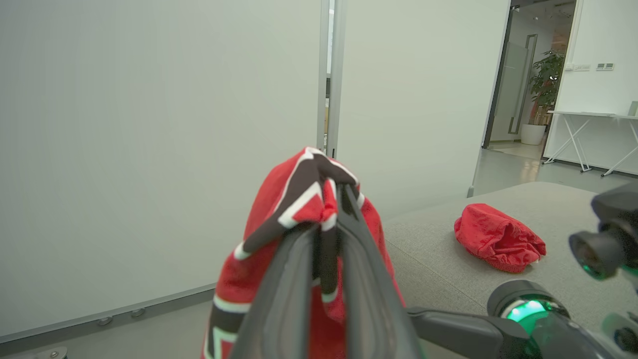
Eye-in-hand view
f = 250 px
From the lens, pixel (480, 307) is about 0.421 m away.
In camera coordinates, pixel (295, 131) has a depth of 0.793 m.
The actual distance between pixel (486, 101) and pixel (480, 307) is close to 1.173 m.
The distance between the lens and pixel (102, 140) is 0.555 m.
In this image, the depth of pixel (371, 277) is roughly 0.064 m.
